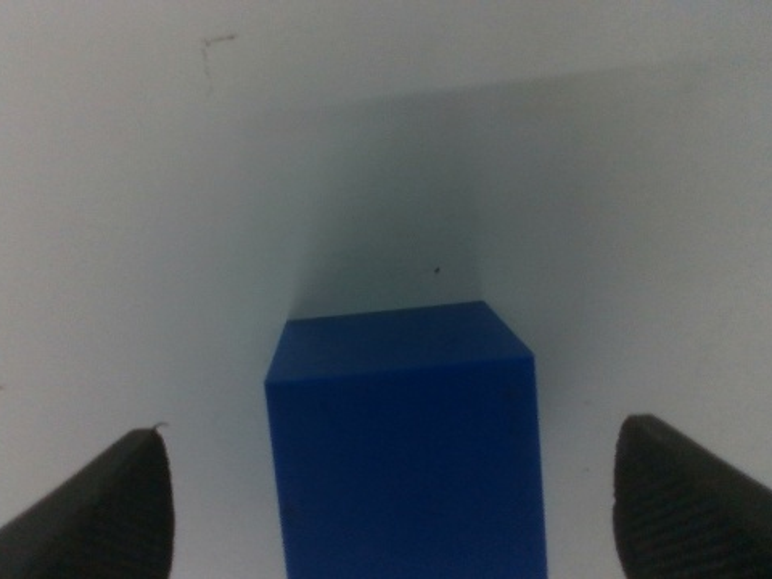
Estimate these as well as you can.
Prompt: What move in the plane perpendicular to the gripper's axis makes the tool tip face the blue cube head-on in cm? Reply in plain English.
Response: I'd say 0.2 cm to the right and 0.8 cm up.

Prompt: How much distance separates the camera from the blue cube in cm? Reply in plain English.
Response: The depth is 13.1 cm.

